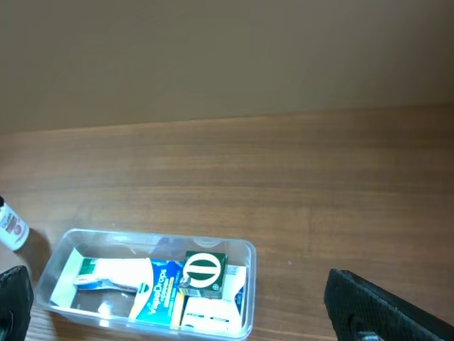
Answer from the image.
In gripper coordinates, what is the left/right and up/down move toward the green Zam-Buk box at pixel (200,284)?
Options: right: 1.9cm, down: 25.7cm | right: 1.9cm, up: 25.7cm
right: 1.9cm, down: 25.7cm
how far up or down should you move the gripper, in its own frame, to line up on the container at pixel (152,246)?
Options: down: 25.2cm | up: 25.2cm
down: 25.2cm
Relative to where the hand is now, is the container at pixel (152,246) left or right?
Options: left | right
left
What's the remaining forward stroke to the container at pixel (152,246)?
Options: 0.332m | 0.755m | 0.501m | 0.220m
0.332m
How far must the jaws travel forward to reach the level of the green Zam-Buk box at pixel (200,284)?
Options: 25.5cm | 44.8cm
25.5cm
